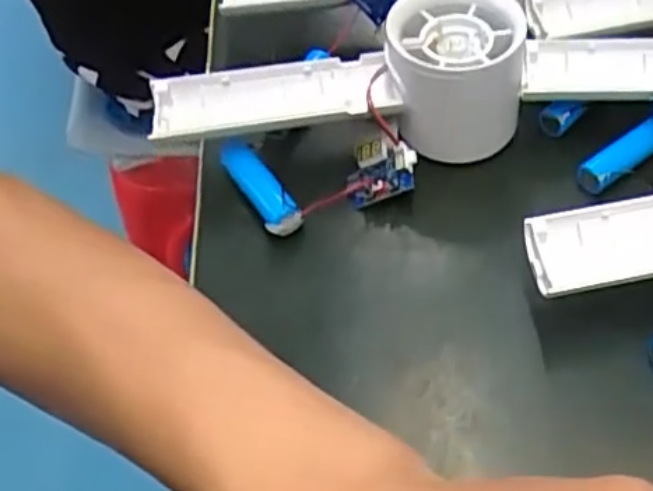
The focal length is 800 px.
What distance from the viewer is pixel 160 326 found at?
0.852 feet

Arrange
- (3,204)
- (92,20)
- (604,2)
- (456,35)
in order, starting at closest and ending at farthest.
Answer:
1. (3,204)
2. (456,35)
3. (604,2)
4. (92,20)

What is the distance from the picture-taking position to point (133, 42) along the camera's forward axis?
28.27 inches

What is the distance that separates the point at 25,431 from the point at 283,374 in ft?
1.100

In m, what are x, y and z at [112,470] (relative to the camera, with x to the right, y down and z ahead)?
(-0.130, 0.141, 0.522)

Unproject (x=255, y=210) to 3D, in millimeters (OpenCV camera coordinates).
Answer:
(-28, -14, 349)

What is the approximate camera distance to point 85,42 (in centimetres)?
75.1

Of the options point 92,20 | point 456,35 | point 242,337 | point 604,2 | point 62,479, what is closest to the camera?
point 242,337

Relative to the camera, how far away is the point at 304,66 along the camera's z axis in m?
0.355

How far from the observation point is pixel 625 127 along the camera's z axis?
0.336 meters

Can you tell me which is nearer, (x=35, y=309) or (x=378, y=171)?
(x=35, y=309)

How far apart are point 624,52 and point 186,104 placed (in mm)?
196

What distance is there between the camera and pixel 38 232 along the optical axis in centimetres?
29.6

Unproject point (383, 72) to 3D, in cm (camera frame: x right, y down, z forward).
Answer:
(2.6, -7.4, 34.5)

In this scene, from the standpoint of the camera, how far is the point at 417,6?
0.348 metres

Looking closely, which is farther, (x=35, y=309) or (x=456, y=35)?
(x=456, y=35)

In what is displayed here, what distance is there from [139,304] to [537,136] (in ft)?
0.628

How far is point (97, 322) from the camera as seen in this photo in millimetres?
263

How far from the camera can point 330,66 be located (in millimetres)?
356

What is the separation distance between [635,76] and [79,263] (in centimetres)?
25.1

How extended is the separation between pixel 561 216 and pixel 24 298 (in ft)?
0.609

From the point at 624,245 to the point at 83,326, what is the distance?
195 mm

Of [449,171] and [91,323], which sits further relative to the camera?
[449,171]
